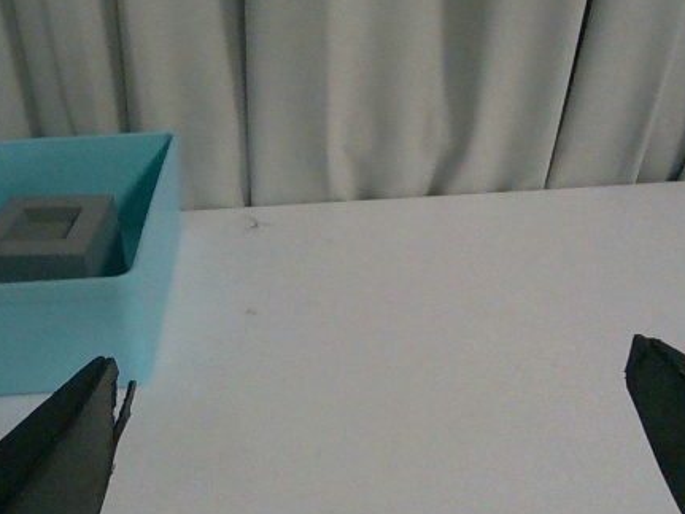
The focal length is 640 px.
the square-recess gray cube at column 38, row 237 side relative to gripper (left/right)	left
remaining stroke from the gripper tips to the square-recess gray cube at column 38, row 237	33.8 centimetres
